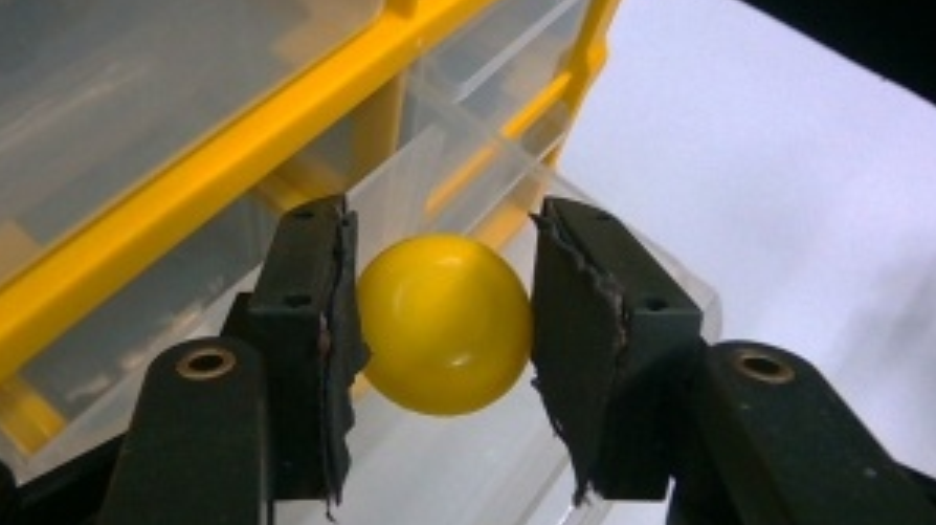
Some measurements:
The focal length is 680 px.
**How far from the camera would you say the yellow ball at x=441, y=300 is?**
Its depth is about 8.9 centimeters.

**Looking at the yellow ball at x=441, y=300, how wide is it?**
Just about 2.3 centimeters.

